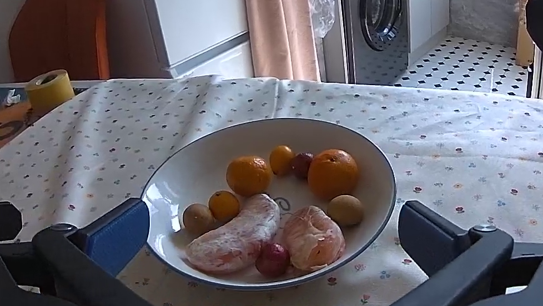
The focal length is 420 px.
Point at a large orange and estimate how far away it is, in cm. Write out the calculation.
Position in the image: (332, 174)
Endpoints: (307, 181), (357, 165)
Size in pixels = √((357 − 307)² + (181 − 165)²) = 52 px
Real size ≈ 4.3 cm
Depth = focal length × real size / size in pixels = 420 × 4.3 / 52 = 34.7 cm
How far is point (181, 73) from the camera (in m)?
1.170
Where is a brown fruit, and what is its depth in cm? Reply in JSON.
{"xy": [301, 162], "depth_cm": 36.2}
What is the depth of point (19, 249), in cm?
7.9
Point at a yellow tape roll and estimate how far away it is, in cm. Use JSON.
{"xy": [51, 89], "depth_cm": 60.0}
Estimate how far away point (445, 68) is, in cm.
222.3
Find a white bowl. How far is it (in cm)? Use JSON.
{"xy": [190, 177], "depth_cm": 37.3}
